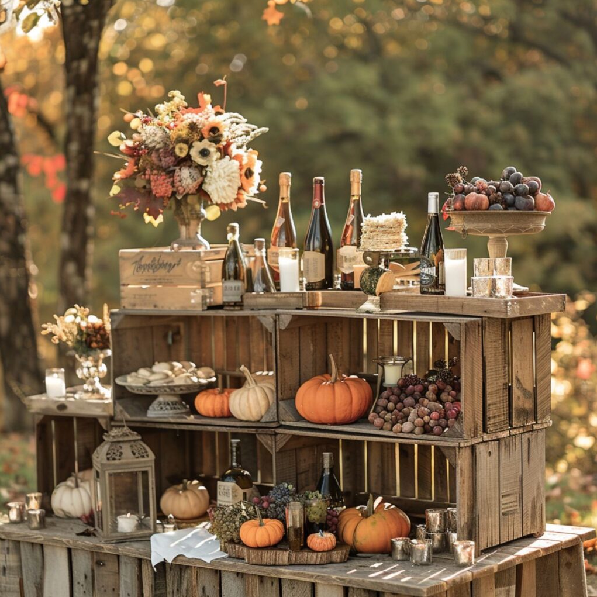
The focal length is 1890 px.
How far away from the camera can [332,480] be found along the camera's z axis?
8088 mm

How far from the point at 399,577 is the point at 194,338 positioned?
8.54 feet

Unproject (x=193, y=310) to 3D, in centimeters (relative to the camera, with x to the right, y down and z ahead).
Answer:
(-45, 5, 813)

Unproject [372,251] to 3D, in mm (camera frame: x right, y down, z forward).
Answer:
(293, -187, 7449)

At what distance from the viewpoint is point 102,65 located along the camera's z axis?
2144 cm

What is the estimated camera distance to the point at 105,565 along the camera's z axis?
8.02 meters

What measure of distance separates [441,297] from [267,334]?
177 cm

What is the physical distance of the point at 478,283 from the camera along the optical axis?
7.09 metres

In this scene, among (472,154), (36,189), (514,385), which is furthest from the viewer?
(36,189)

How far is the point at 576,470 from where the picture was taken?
42.1 ft

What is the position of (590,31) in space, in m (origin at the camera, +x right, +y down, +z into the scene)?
(3.14, -2.87, 20.29)

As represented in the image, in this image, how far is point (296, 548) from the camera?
731 centimetres

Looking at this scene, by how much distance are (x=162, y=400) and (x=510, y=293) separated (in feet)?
6.74

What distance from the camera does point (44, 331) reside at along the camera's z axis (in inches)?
343

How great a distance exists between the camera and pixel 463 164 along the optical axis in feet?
65.3

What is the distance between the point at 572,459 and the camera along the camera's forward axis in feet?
42.9

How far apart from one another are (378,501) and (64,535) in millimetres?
1439

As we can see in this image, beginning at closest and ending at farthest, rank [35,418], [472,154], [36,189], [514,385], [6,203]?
1. [514,385]
2. [35,418]
3. [6,203]
4. [472,154]
5. [36,189]

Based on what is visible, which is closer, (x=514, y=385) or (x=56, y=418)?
(x=514, y=385)

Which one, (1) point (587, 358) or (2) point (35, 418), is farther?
(1) point (587, 358)

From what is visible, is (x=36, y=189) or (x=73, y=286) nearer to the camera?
(x=73, y=286)

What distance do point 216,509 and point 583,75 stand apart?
12678 millimetres

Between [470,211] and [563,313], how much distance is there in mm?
8149
